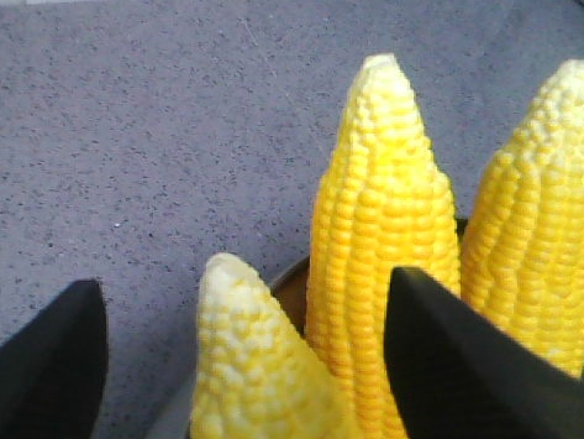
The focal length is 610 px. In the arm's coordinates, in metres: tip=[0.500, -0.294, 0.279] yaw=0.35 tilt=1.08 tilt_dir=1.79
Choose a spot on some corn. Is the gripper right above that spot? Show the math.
Corn: at (535, 231)
Going straight down, the gripper lands at: (217, 357)
Error right in the picture: about 0.103 m
Error up in the picture: about 0.053 m
Picture right, in the arm's axes = (cos(yaw), sin(yaw)) = (cos(0.35), sin(0.35)) = (0.939, 0.343)
Picture up, in the arm's axes = (-sin(yaw), cos(yaw)) = (-0.343, 0.939)
Move = error right * picture right + error up * picture up = 0.103 * (0.939, 0.343) + 0.053 * (-0.343, 0.939) = (0.079, 0.085) m
Target = tip + move = (0.500, -0.294) + (0.079, 0.085) = (0.579, -0.209) m
Length of the move = sqrt(0.079^2 + 0.085^2) = 0.116 m
Lined up (within 0.02 m)? 0.116 >= 0.02, so no
